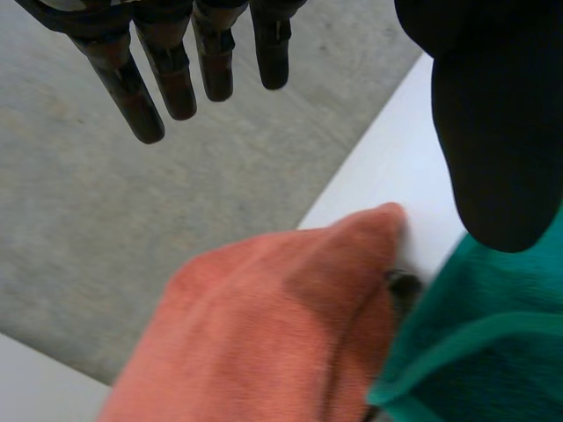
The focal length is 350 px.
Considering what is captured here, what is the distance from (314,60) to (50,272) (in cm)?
54.5

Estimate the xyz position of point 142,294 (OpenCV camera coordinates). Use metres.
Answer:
(-0.228, 0.132, 0.560)

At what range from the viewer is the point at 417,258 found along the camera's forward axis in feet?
0.967

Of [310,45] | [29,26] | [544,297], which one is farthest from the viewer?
[310,45]

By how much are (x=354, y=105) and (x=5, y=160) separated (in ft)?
1.818

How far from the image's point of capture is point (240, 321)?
0.233m

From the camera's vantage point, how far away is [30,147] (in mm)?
497

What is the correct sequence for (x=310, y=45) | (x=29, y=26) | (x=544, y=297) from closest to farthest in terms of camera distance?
1. (x=544, y=297)
2. (x=29, y=26)
3. (x=310, y=45)

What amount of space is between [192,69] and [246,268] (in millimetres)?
383

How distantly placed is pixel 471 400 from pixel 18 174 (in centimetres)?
59.9

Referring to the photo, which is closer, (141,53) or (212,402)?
(212,402)

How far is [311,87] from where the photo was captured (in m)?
0.596

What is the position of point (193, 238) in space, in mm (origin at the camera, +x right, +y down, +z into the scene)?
(-148, 41, 571)

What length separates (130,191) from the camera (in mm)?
538

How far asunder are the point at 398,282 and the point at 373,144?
34.2 cm

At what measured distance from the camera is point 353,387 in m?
0.191

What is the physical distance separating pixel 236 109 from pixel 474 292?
456mm

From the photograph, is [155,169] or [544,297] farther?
[155,169]

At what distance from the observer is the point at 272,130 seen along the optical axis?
58.6cm

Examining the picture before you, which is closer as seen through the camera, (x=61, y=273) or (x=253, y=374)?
(x=253, y=374)

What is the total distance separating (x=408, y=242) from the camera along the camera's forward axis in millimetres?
320

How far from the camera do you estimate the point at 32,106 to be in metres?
0.492

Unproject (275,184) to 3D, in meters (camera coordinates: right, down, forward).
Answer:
(-0.011, -0.051, 0.598)
